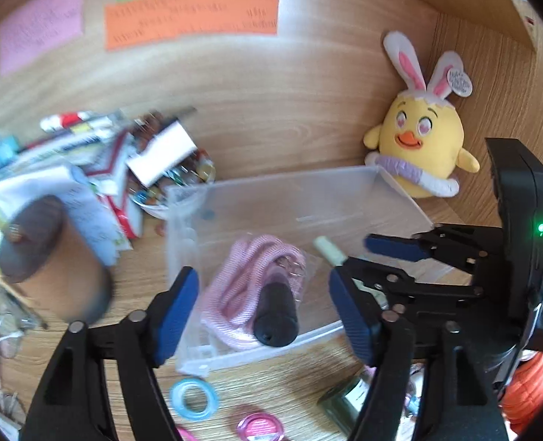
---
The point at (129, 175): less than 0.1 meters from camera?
no
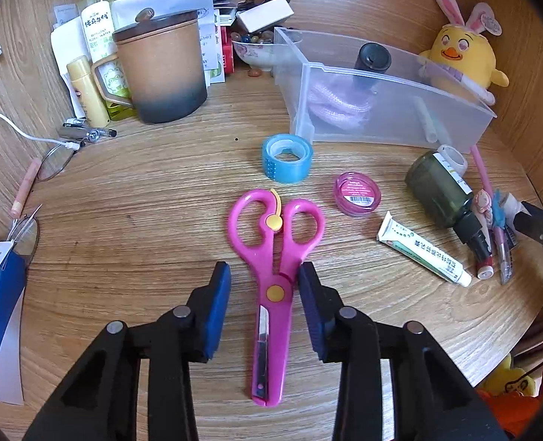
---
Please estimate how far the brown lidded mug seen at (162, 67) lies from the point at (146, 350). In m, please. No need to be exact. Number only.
0.22
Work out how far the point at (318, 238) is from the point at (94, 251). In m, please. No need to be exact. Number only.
0.16
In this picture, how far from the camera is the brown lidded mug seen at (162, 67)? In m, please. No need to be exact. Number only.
0.16
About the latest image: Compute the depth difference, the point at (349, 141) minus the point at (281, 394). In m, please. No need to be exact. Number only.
0.10
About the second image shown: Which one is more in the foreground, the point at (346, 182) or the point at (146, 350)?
point at (146, 350)
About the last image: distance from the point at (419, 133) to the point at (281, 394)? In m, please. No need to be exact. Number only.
0.25
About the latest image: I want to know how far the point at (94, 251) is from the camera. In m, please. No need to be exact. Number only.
0.13
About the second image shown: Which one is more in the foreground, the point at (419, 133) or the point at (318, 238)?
point at (318, 238)
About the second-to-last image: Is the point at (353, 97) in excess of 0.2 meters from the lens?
yes
